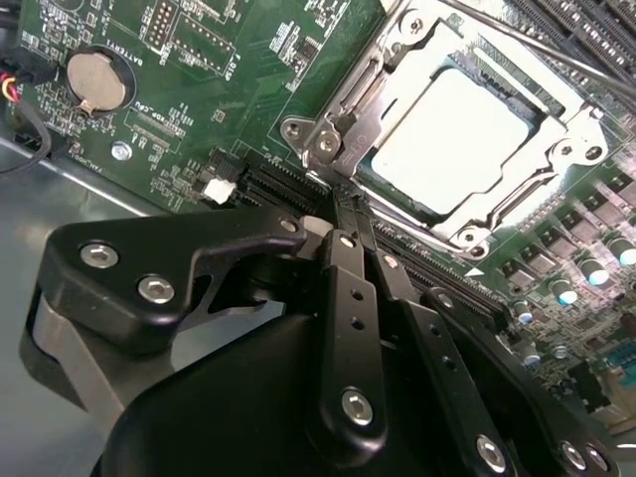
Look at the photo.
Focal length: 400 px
Estimate the camera's range to the surface at 357,336.
A. 7.9 centimeters B. 12.3 centimeters
A.
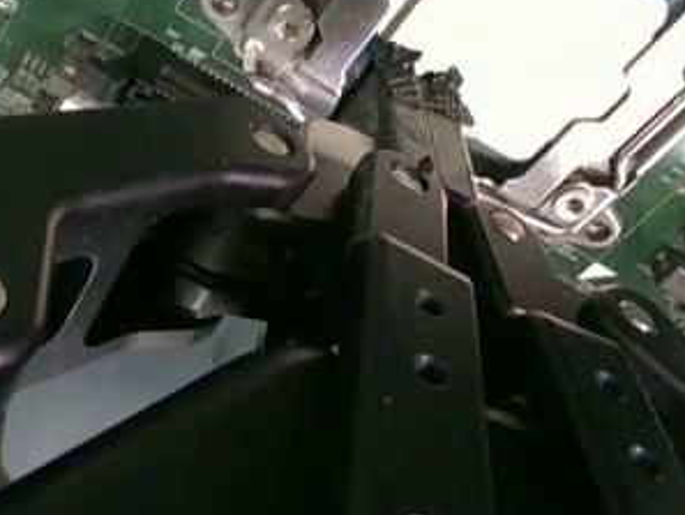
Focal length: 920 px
Estimate the camera's range to the surface at 633,444.
A. 15.4 centimeters B. 48.4 centimeters C. 27.3 centimeters D. 8.7 centimeters
D.
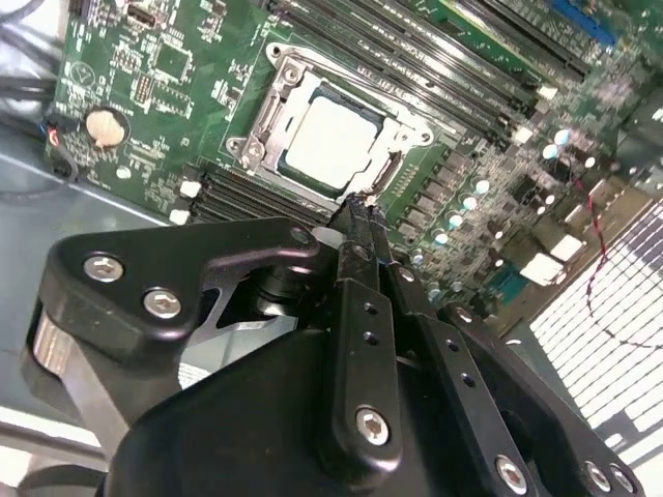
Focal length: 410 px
Estimate the camera's range to the surface at 412,376.
A. 51.7 centimeters B. 8.7 centimeters C. 28.6 centimeters D. 15.8 centimeters
B.
